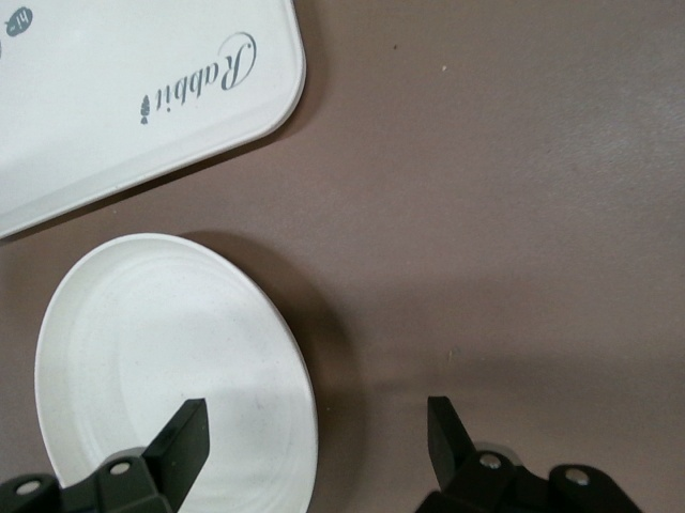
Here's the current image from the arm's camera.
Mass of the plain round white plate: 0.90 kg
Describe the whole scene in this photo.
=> A round white plate and a white tray with rounded corners and printed lettering sit on a brownish surface. The two black fingers of a gripper reach in from the bottom edge, one of them over the plate. Nothing is held between the fingers.
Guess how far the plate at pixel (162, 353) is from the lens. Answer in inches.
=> Around 9.9 inches.
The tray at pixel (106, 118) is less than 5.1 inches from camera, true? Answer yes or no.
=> No.
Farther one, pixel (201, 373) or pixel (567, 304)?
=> Pixel (201, 373).
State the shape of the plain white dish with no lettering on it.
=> It is round.
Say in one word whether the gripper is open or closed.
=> Open
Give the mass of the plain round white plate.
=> The plain round white plate has a mass of 0.90 kg.
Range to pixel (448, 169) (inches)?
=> Around 7.5 inches.
